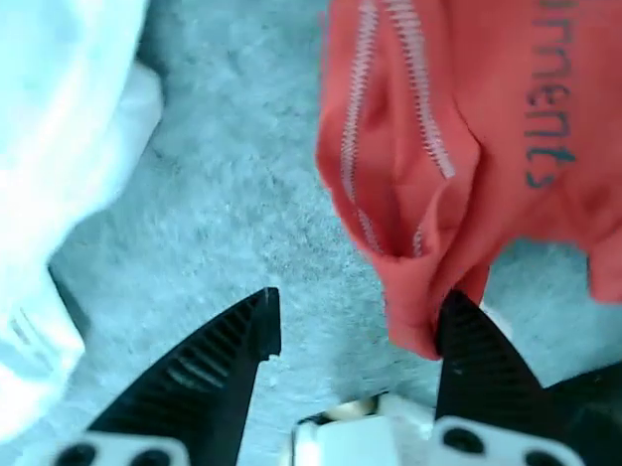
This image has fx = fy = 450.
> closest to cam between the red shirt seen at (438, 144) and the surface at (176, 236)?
The red shirt seen at (438, 144)
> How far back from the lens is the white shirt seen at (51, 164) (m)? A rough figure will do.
0.15 metres
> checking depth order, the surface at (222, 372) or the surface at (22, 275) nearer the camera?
The surface at (222, 372)
